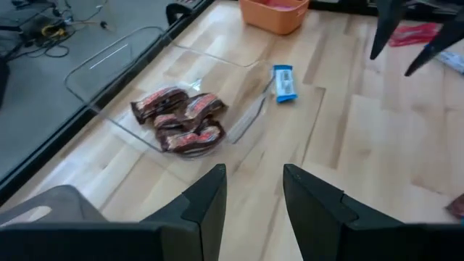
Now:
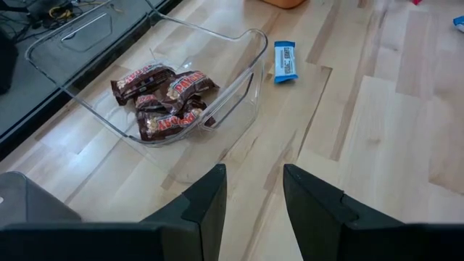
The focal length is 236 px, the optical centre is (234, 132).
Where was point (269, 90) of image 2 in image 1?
[273, 109]
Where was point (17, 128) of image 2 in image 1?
[45, 147]
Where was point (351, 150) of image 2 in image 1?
[346, 159]
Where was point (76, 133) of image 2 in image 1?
[99, 150]
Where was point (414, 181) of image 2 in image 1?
[400, 184]
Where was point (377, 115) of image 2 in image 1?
[366, 129]
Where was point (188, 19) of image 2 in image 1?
[194, 44]
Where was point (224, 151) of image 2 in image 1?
[237, 163]
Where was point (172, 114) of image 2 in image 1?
[190, 131]
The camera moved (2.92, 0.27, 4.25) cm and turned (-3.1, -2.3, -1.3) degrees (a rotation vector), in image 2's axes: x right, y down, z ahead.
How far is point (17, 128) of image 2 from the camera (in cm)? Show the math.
Match in image 1: (45, 147)
Lens distortion: small
Without the rotation = (45, 147) rotated by (3.1, 2.3, 1.3) degrees = (60, 130)
Disparity in x = 60 - 17 = 43 px
Pixels from centre = 60 - 234 = -174 px
Depth = (focal length * move right - pixels from centre * move ahead) / disparity = (236 * 2.92 - (-174) * 4.25) / 43 = (689.12 - (-739.5)) / 43 = 1428.62 / 43 = 33.2 cm
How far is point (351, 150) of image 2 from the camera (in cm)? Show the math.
Match in image 1: (346, 159)
Lens distortion: small
Without the rotation = (346, 159) rotated by (3.1, 2.3, 1.3) degrees = (357, 149)
Disparity in x = 357 - 351 = 6 px, too small to triangulate
Estimated depth ~ 27.3 cm
